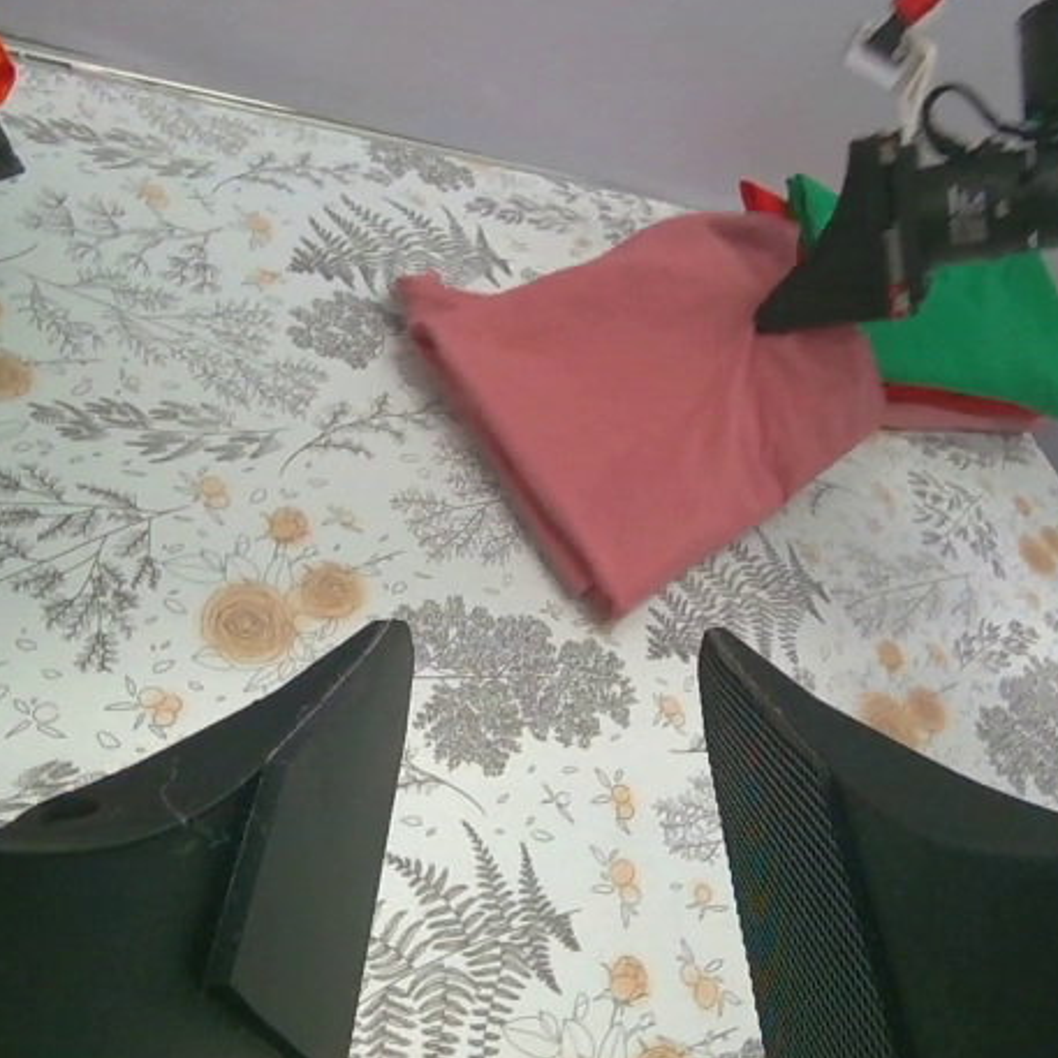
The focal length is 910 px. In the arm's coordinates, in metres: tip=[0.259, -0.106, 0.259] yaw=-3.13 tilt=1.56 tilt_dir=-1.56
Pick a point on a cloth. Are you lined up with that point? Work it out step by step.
Cloth: pixel (644, 427)
Where the gripper would land if it went straight down: (241, 968)
Error right in the image ≈ 0.155 m
Error up in the image ≈ 0.300 m
Image right, in the arm's axes = (cos(yaw), sin(yaw)) = (cos(-3.13), sin(-3.13)) = (-1.000, -0.012)
Image up, in the arm's axes = (-sin(yaw), cos(yaw)) = (0.012, -1.000)
Move = error right × image right + error up × image up = 0.155 × (-1.000, -0.012) + 0.300 × (0.012, -1.000) = (-0.151, -0.302) m
Goal = tip + move = (0.259, -0.106) + (-0.151, -0.302) = (0.108, -0.408) m
Distance to move = √((-0.151)² + (-0.302)²) = 0.338 m
Lined up (within 0.02 m)? 0.338 ≥ 0.02, so no
